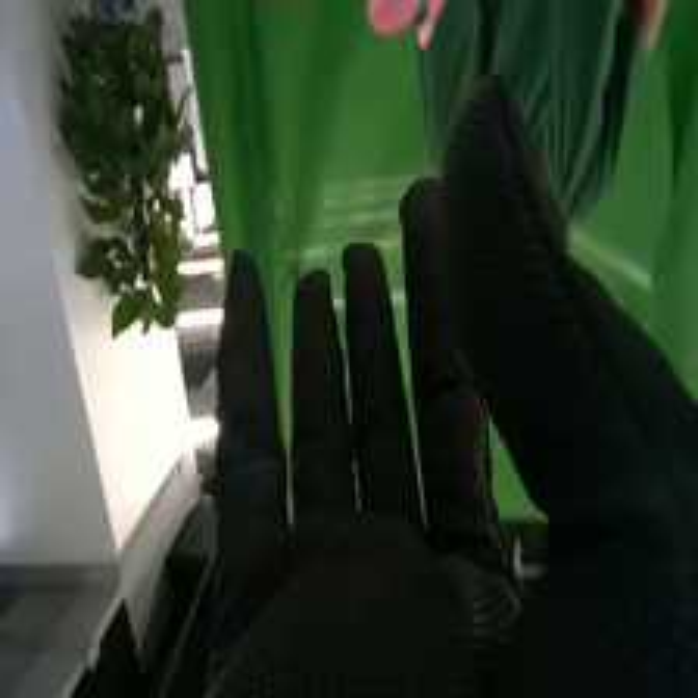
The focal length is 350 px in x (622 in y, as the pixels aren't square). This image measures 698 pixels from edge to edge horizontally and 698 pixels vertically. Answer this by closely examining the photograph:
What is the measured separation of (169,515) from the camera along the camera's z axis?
282.6 cm

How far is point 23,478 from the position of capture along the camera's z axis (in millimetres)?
2235

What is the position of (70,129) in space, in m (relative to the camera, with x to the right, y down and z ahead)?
(-1.738, -0.753, 2.147)

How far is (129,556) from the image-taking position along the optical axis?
2.402 meters

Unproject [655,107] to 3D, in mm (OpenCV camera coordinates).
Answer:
(938, -416, 1079)

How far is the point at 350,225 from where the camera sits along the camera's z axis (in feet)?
4.191

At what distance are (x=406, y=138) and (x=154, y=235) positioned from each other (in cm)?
215.5

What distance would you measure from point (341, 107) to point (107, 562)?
234.9cm

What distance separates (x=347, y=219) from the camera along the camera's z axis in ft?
4.177

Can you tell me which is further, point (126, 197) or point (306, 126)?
point (126, 197)

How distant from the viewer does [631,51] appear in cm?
74.9

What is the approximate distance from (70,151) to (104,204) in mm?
249

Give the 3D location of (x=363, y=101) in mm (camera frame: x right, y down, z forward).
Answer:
(36, -470, 1197)

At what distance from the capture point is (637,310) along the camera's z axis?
124.2 cm

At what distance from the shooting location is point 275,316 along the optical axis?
53.30 inches

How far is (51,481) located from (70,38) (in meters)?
1.551

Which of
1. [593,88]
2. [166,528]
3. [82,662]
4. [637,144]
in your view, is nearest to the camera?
[593,88]

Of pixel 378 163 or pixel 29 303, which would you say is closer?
pixel 378 163

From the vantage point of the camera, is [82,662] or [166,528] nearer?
[82,662]

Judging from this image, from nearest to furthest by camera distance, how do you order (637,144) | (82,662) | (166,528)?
(637,144) → (82,662) → (166,528)

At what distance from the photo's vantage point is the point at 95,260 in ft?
7.316

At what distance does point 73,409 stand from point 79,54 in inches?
48.16

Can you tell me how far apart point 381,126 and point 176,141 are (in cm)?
191.7
